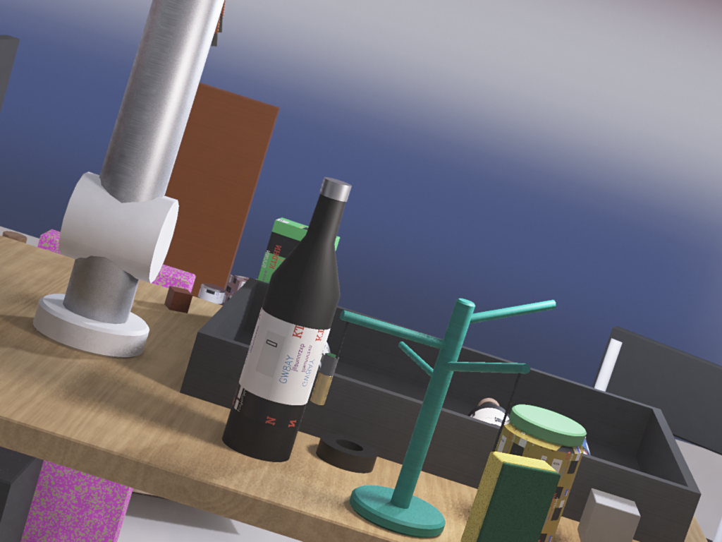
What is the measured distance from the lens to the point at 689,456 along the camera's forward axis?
643.2cm

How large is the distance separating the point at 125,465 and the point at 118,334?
1.088 ft

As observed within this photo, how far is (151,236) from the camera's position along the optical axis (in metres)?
1.78

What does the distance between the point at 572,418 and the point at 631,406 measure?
0.269 ft

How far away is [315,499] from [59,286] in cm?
67.9

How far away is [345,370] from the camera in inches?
82.37

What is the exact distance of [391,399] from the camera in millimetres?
1736

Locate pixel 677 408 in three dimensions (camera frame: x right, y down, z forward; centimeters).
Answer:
(73.8, 32.1, 355.3)

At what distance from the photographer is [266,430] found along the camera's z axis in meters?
1.60

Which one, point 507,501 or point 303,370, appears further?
point 303,370

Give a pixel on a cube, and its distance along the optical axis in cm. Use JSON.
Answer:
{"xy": [178, 299], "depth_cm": 213.3}

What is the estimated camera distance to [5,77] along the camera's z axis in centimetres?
221.5

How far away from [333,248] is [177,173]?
366.6 centimetres

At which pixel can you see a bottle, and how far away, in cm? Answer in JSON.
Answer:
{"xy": [289, 338], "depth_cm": 158.1}

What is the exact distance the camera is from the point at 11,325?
1.81m

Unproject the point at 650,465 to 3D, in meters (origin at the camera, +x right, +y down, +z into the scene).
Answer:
(0.378, 0.254, 1.995)

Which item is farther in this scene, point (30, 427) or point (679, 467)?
point (679, 467)

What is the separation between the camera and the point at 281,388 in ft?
5.22

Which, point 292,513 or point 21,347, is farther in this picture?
point 21,347
